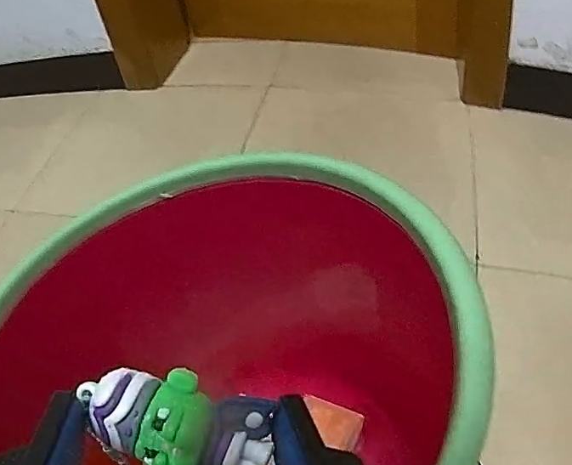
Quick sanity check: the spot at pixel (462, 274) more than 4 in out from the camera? Yes.
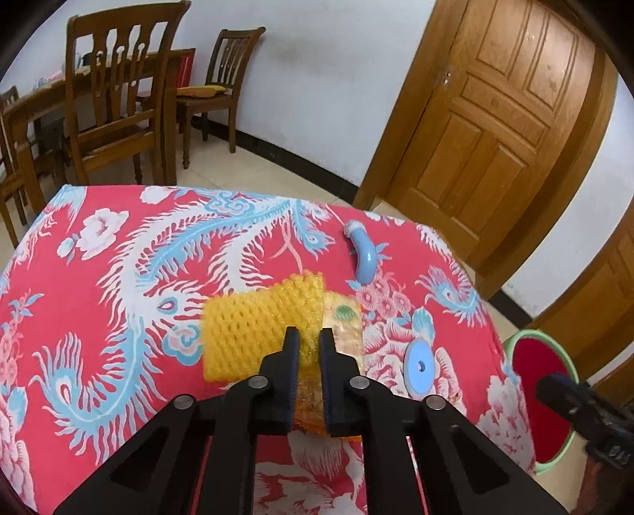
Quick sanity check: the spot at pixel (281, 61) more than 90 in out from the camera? No.
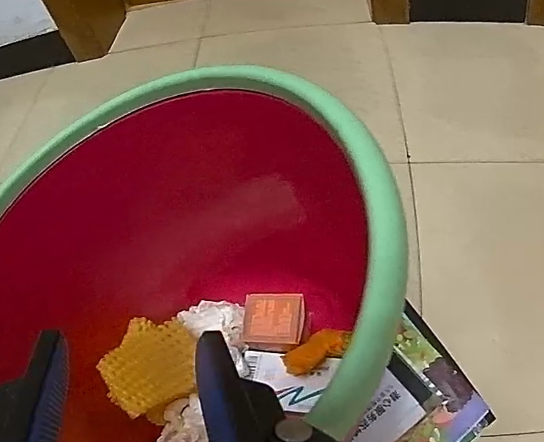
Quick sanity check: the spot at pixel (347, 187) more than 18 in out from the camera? No.
